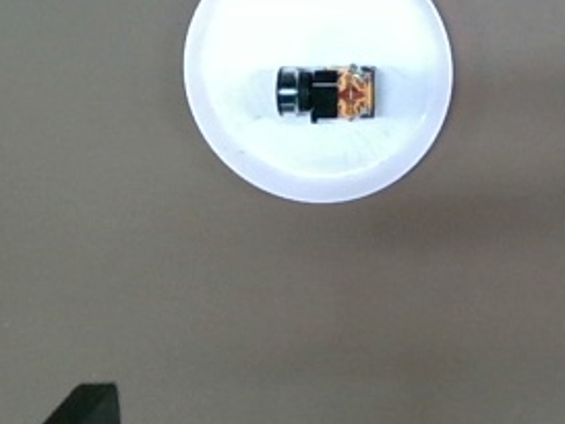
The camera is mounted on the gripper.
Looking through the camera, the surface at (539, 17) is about fifty-two centimetres away.
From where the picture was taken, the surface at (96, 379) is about sixty-seven centimetres away.
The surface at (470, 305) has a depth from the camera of fifty-nine centimetres.
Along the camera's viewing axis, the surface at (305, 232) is sixty centimetres out.
